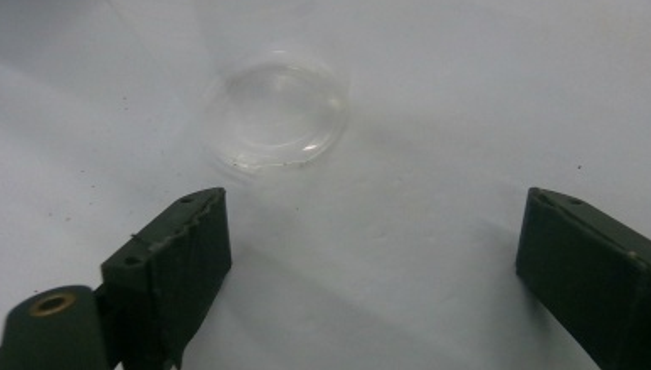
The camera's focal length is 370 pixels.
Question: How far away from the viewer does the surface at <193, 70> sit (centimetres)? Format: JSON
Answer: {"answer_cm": 13.9}

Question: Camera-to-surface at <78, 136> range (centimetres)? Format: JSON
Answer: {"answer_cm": 12.6}

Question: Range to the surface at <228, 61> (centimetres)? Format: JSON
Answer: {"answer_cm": 14.0}

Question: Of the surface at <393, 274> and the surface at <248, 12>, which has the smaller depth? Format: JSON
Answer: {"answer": "surface at <393, 274>"}

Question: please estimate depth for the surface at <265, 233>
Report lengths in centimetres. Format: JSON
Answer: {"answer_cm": 10.8}

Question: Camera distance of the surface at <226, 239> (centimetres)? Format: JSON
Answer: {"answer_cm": 10.0}

